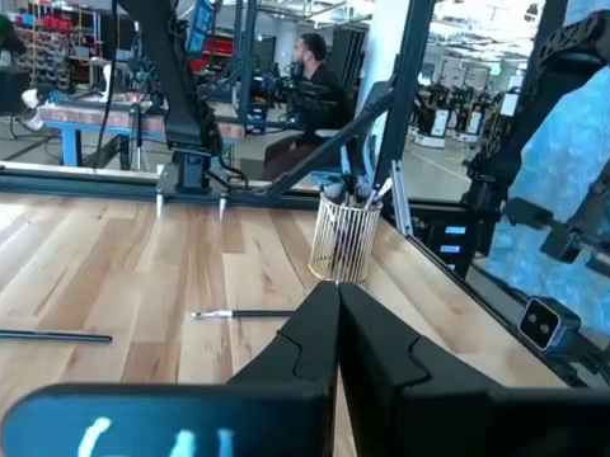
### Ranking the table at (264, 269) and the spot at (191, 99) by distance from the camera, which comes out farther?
The spot at (191, 99) lies farther out.

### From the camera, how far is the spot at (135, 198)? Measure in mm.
Close to 708 mm.

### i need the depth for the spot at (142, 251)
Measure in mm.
Somewhere near 531 mm.

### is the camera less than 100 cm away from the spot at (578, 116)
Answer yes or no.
no

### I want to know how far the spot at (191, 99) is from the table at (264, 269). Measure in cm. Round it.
roughly 30 cm

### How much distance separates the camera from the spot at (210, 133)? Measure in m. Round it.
Roughly 0.71 m.

